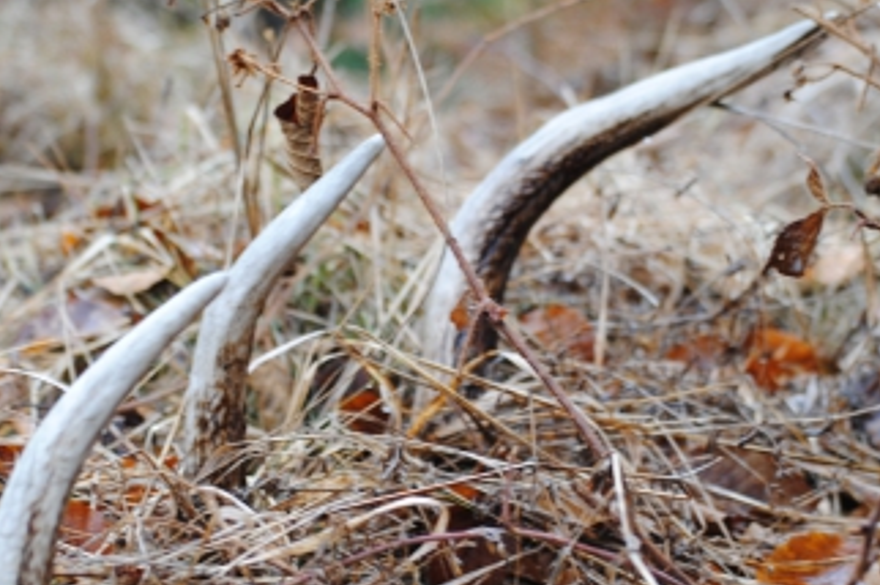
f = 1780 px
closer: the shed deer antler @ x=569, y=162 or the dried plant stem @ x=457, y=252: The dried plant stem.
